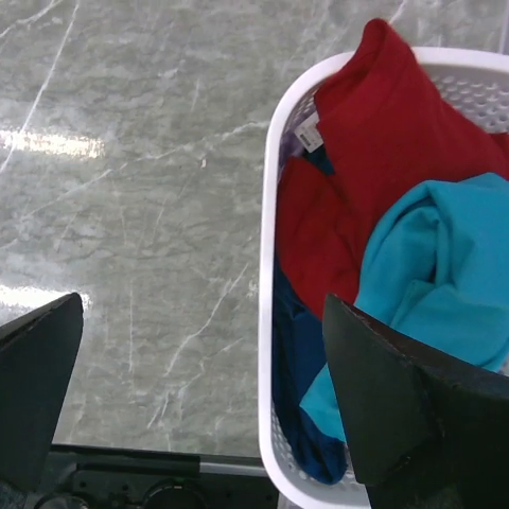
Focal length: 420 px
On the horizontal axis of the image, the gripper is positioned relative to the white basket near x=495, y=89 on the left.
As seen in the photo, from the gripper the teal cloth near x=445, y=270 is off to the right.
In image terms, the vertical direction the white basket near x=495, y=89 must move to reach the teal cloth near x=445, y=270 is down.
